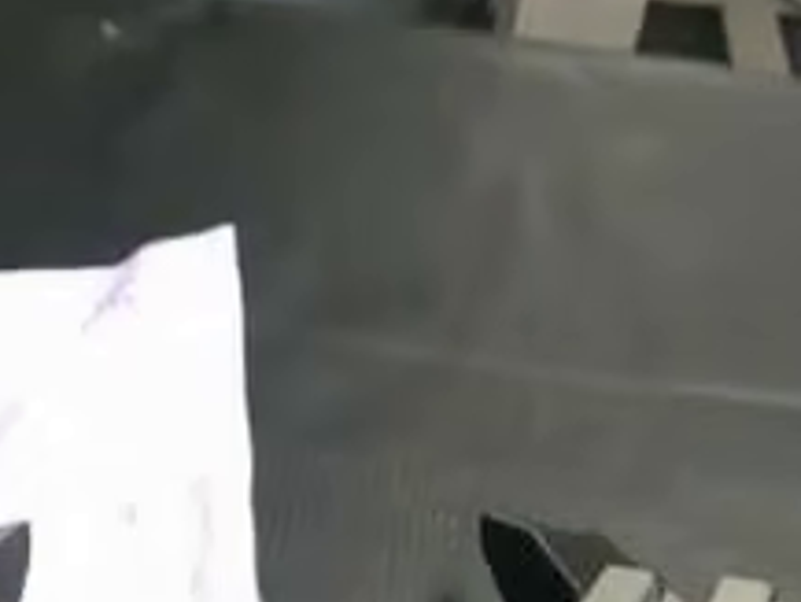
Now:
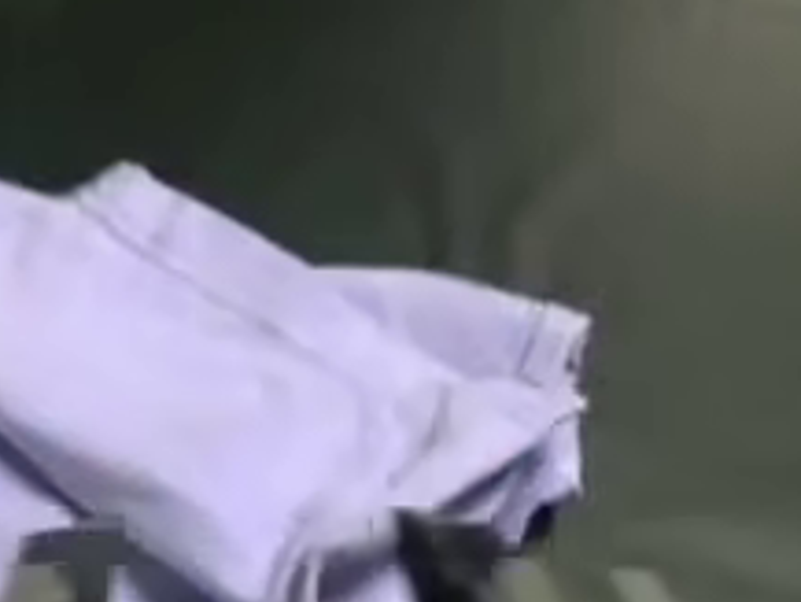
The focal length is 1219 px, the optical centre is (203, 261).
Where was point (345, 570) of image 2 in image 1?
out of view
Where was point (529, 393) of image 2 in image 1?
out of view
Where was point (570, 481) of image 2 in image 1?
out of view
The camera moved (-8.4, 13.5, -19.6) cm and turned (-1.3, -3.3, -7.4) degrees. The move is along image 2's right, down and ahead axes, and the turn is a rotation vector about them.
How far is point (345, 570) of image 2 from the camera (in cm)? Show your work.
In image 1: out of view, so can't triangulate
Depth ~ 26.7 cm
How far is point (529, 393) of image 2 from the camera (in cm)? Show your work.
In image 1: out of view, so can't triangulate
Depth ~ 29.6 cm
